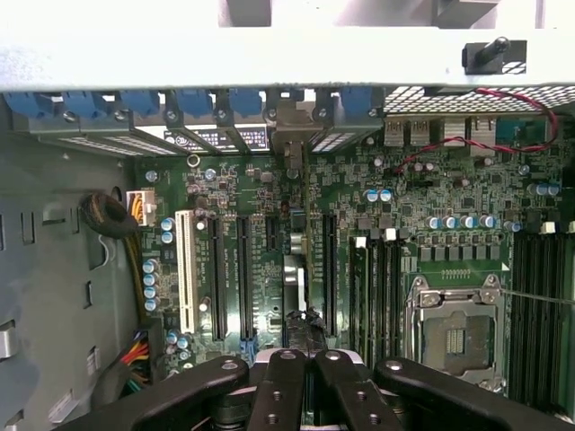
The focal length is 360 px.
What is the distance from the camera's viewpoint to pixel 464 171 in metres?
0.257

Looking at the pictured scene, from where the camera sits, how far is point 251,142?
0.666ft

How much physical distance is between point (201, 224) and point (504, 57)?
19.3cm

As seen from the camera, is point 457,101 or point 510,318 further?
point 510,318

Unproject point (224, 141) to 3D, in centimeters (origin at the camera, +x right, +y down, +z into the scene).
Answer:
(-3.5, -4.3, 19.6)

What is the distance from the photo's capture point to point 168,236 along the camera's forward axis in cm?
24.7

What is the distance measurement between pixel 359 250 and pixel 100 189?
169 mm

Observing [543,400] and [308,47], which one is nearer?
[308,47]

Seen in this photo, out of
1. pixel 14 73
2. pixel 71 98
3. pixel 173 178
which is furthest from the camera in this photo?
pixel 173 178

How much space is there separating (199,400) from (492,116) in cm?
23.0

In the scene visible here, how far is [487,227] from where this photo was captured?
259mm

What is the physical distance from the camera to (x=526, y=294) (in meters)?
0.239

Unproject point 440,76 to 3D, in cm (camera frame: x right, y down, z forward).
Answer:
(4.5, -4.2, 10.3)

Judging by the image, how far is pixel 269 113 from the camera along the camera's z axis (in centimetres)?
14.2

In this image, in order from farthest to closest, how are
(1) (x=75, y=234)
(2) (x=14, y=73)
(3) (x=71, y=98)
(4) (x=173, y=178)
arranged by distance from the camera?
1. (4) (x=173, y=178)
2. (1) (x=75, y=234)
3. (3) (x=71, y=98)
4. (2) (x=14, y=73)

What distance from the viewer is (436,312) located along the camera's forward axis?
260 millimetres

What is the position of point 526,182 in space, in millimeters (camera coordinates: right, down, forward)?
(178, -27, 260)

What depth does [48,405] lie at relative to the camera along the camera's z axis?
161 mm

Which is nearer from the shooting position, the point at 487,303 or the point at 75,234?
the point at 75,234

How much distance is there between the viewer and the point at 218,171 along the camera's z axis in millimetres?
252

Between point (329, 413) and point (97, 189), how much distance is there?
0.184 meters

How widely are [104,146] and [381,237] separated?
0.184m

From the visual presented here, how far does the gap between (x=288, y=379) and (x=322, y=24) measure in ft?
0.825
